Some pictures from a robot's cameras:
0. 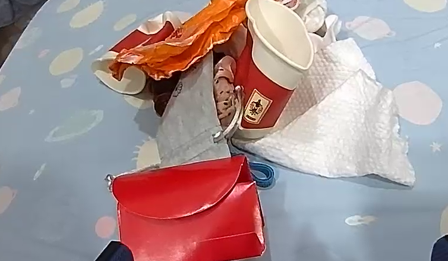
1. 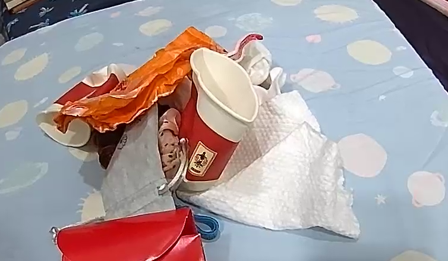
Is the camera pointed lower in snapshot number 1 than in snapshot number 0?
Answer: No.
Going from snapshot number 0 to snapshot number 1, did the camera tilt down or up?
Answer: Up.
